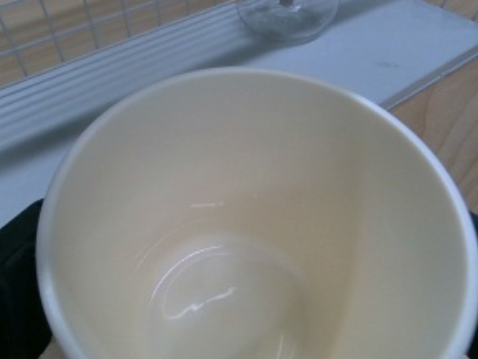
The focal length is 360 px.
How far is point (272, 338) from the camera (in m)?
0.109
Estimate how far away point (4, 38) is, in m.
0.287
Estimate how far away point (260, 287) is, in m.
0.119
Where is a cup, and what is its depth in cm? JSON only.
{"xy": [257, 237], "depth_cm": 12.6}
